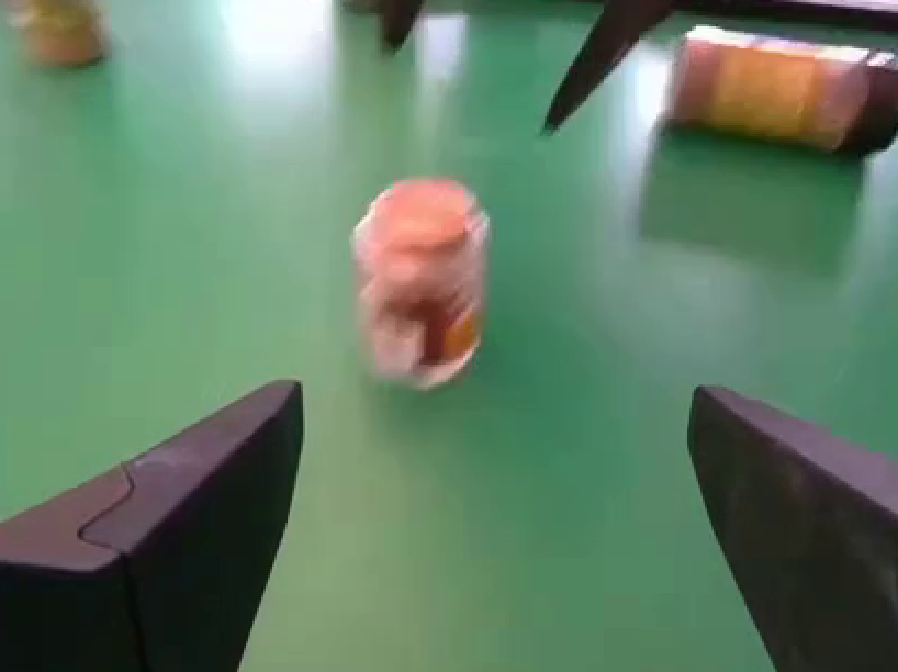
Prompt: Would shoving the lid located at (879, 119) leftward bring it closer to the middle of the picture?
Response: yes

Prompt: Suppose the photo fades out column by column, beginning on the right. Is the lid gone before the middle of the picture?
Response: yes

